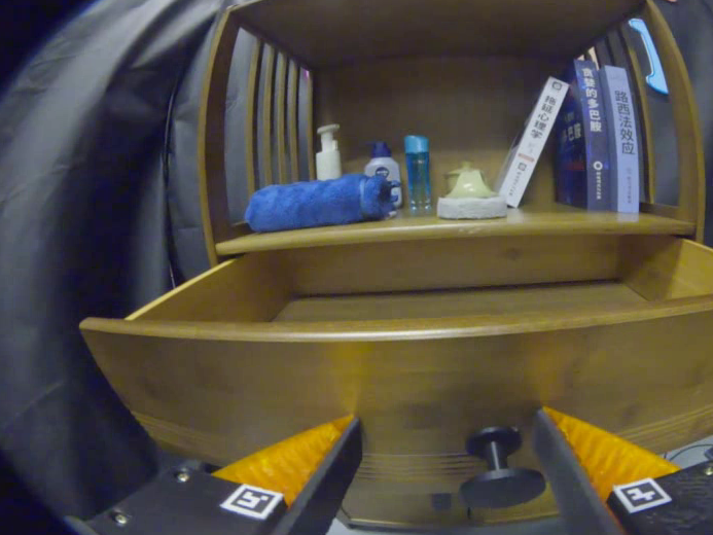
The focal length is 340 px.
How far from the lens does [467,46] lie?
1.616ft

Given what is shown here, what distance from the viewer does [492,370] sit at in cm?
12.2

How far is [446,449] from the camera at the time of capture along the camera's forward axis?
0.137 m

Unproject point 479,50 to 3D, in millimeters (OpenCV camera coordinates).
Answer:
(200, -505, 506)

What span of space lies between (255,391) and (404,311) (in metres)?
0.261

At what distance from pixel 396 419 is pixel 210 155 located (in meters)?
0.352

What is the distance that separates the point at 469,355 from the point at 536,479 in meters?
0.067

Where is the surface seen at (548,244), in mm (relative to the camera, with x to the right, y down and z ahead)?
(246, -39, 385)

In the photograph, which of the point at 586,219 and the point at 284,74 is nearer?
the point at 586,219

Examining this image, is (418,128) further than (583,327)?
Yes

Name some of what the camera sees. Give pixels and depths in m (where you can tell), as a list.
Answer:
- small blue-capped bottle [384,170]
- cabinet [441,20]
- black knob [500,469]
- rolled blue towel [319,204]: 0.375 m
- white pump bottle [327,153]: 0.572 m

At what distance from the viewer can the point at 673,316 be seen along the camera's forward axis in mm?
96

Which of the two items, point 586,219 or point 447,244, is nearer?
point 586,219

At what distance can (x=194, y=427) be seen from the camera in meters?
0.181

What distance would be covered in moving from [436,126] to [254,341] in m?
0.599

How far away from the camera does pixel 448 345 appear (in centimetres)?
12.3

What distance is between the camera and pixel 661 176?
51.1 cm

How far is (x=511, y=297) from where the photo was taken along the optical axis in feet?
1.260
